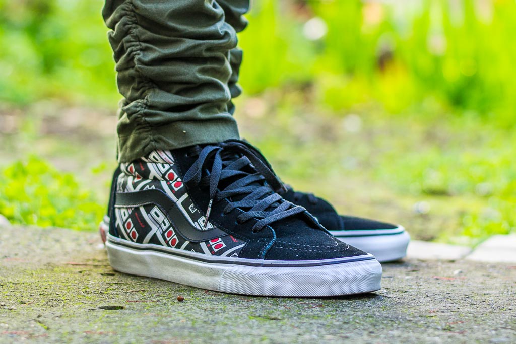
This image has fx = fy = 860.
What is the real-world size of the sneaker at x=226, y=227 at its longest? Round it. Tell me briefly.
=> The actual length of the sneaker at x=226, y=227 is close to 29 centimeters.
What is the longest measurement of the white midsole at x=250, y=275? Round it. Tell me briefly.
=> The true length of the white midsole at x=250, y=275, not its pixel size, is 26 centimeters.
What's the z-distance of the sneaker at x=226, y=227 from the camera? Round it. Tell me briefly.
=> The distance between the lens and the sneaker at x=226, y=227 is 87 centimeters.
